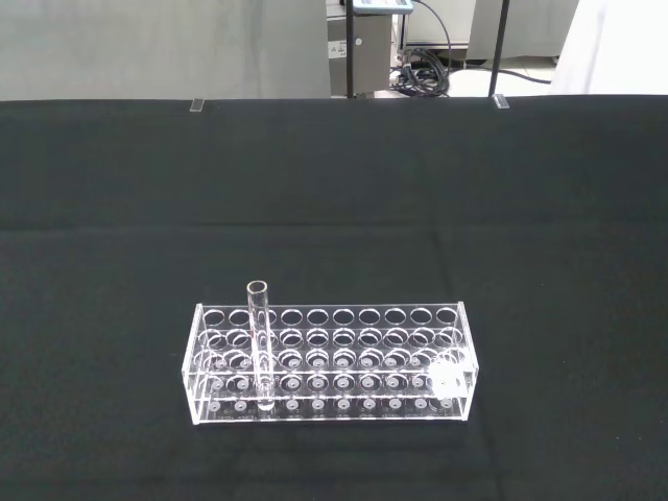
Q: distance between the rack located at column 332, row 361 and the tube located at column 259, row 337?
8.1 cm
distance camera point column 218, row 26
146.1 cm
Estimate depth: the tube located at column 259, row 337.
53.3 cm
